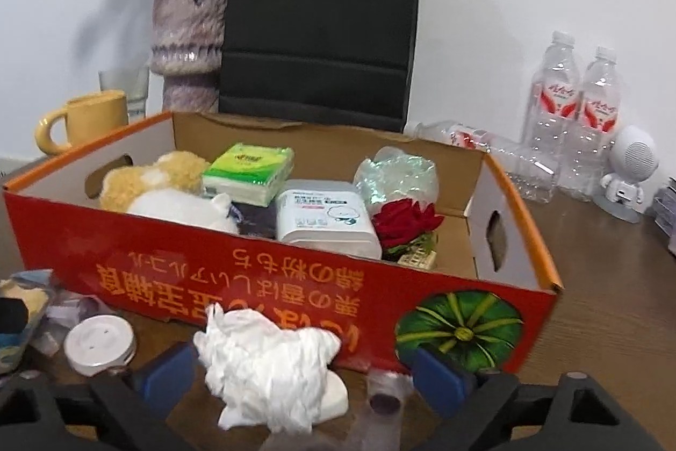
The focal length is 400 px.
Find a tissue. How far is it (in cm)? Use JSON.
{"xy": [267, 372], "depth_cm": 16.5}
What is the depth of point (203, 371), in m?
0.195
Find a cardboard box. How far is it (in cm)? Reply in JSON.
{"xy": [486, 303], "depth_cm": 15.8}
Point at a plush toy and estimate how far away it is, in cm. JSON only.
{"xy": [178, 170], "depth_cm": 28.0}
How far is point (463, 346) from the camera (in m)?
0.173
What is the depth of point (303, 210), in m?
0.260
